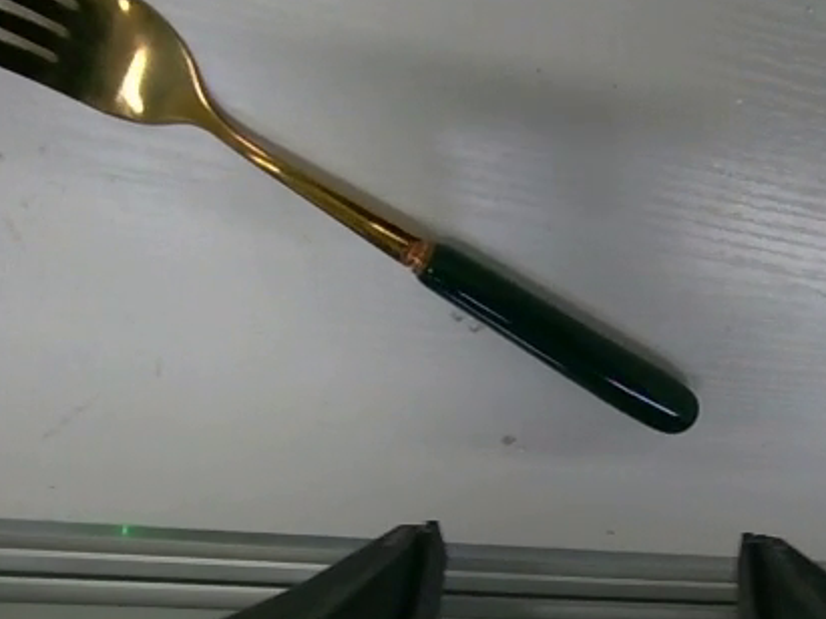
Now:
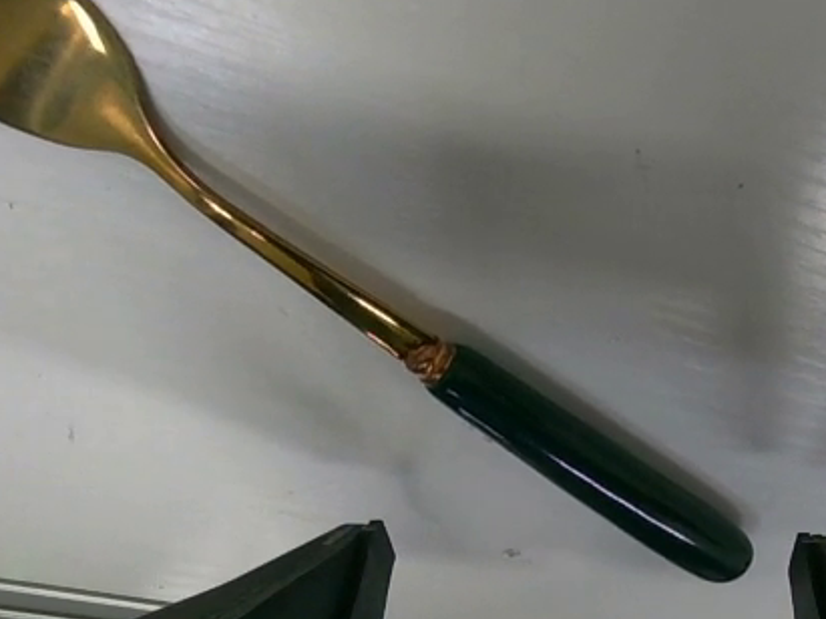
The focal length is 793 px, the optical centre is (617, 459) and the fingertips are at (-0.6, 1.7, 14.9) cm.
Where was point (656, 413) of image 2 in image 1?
[597, 287]
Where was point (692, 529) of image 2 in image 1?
[647, 390]
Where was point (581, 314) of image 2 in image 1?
[522, 206]
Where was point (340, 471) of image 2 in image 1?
[364, 375]
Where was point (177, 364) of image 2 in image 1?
[236, 293]
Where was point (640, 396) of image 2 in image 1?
[581, 274]
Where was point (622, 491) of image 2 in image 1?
[582, 356]
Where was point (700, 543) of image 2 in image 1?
[655, 401]
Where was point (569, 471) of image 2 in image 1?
[538, 341]
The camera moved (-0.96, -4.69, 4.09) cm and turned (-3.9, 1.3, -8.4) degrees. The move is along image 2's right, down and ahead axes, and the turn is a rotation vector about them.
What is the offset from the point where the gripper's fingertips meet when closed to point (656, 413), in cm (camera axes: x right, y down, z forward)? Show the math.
Match in image 1: (597, 287)
Lens distortion: small
Corrected for the turn = (597, 287) rotated by (3.9, -1.3, 8.4) degrees = (608, 227)
Parallax in y = 227 - 413 = -186 px
Pixels from centre = 227 - 459 = -232 px
Depth = (focal length * move down - pixels from centre * move ahead) / parallax = (793 * (-4.69) - (-232) * 4.09) / (-186) = (-3719.17 - (-948.88)) / (-186) = -2770.29 / (-186) = 14.9 cm
Right of the camera = (x - centre x) * depth / focal length = (656 - 617) * 14.9 / 793 = 0.7 cm
Down from the camera = (y - centre y) * depth / focal length = (413 - 459) * 14.9 / 793 = -0.9 cm
Offset = (right, down, depth) - fingertips = (0.7, -0.9, 14.9) - (-0.6, 1.7, 14.9) = (1.3, -2.6, 0.0) cm
Between the fingers? no
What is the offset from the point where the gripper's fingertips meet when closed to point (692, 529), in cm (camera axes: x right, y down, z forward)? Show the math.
Match in image 1: (647, 390)
Lens distortion: small
Corrected for the turn = (647, 390) rotated by (3.9, -1.3, 8.4) degrees = (643, 339)
Parallax in y = 339 - 529 = -190 px
Pixels from centre = 339 - 459 = -120 px
Depth = (focal length * move down - pixels from centre * move ahead) / parallax = (793 * (-4.69) - (-120) * 4.09) / (-190) = (-3719.17 - (-490.8)) / (-190) = -3228.37 / (-190) = 17.0 cm
Right of the camera = (x - centre x) * depth / focal length = (692 - 617) * 17.0 / 793 = 1.6 cm
Down from the camera = (y - centre y) * depth / focal length = (529 - 459) * 17.0 / 793 = 1.5 cm
Offset = (right, down, depth) - fingertips = (1.6, 1.5, 17.0) - (-0.6, 1.7, 14.9) = (2.2, -0.2, 2.1) cm
Between the fingers? maybe
